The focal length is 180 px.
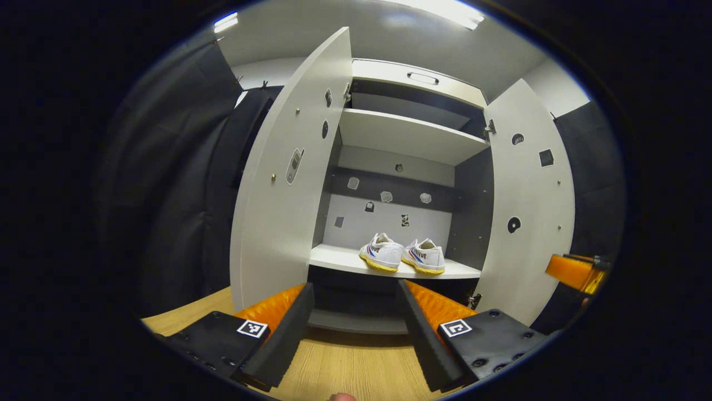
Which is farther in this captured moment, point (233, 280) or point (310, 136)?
point (310, 136)

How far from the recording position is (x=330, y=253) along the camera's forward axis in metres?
0.492

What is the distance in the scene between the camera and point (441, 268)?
13.48 inches

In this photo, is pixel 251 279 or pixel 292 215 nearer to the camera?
pixel 251 279

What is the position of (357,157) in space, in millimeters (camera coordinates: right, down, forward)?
(10, -200, 686)

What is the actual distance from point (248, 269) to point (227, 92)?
3.754 feet

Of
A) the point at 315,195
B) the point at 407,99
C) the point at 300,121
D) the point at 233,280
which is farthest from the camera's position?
the point at 407,99

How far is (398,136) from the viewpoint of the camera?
0.546 meters

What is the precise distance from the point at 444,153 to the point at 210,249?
119.3 centimetres

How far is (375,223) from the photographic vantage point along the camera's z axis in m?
0.682

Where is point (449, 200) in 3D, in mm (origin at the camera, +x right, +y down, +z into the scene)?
(397, -7, 671)

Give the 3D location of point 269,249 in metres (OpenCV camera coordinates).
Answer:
(-0.094, 0.059, 0.175)

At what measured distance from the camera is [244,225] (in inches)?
4.86

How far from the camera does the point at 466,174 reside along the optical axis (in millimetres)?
569

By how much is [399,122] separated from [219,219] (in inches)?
36.58

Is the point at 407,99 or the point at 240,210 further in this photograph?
the point at 407,99

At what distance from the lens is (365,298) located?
525mm

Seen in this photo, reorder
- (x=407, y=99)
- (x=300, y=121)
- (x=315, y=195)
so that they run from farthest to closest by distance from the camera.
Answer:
1. (x=407, y=99)
2. (x=315, y=195)
3. (x=300, y=121)

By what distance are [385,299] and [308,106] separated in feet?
2.120

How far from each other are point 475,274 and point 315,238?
1.599 ft

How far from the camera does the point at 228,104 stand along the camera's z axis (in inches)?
26.76

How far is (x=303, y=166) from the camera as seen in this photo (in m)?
0.249

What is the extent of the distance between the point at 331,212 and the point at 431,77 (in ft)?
2.296
